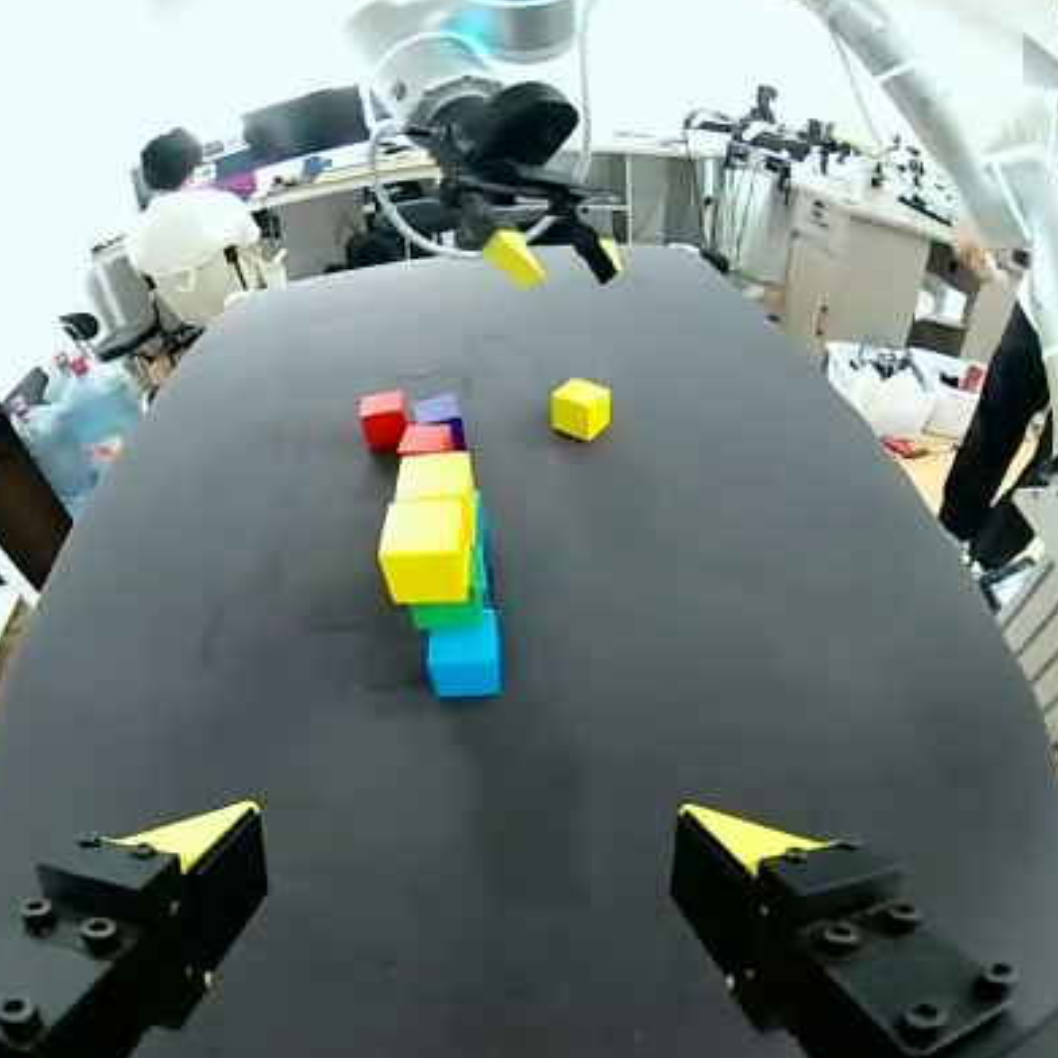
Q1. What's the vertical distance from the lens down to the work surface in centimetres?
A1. About 23.6 cm.

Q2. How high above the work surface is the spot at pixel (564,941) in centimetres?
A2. About 0.0 cm.

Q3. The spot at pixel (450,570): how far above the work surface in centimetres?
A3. About 8.0 cm.

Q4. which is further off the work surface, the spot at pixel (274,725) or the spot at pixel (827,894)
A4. The spot at pixel (827,894).

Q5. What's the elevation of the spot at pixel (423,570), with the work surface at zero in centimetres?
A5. About 8.0 cm.

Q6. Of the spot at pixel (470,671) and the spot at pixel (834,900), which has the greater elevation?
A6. The spot at pixel (834,900).

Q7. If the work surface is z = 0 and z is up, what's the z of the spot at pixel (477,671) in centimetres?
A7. About 2.1 cm.

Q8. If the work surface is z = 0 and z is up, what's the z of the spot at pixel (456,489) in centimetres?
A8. About 8.9 cm.

